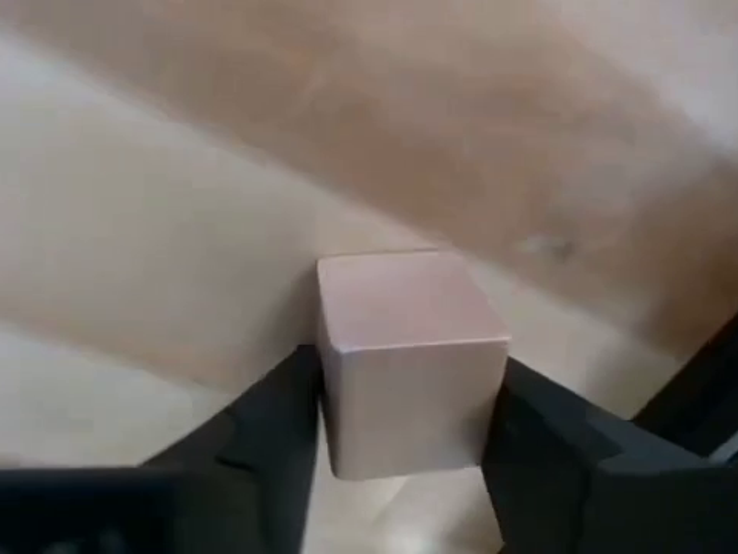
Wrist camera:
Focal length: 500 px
Can you tell if point x=523, y=257 is closer to the camera than the plain wood cube at x=400, y=333?
A: No B: Yes
A
Which is closer to where the photo was taken from, point x=534, y=467 or point x=211, y=233?
A: point x=211, y=233 B: point x=534, y=467
B
How far off is point x=385, y=428 from whoever took this picture?
A: 8.9 cm B: 4.3 cm
A
If you measured straight from point x=422, y=351 to the plain wood cube at x=400, y=333 with a ruler, what would you get?
0.5 cm
Which is nearer to the camera, would you say: point x=139, y=353 or point x=422, y=351?
A: point x=422, y=351 B: point x=139, y=353
A
Guess how far point x=320, y=51 is from the lens.
A: 8.2 cm B: 13.7 cm
A
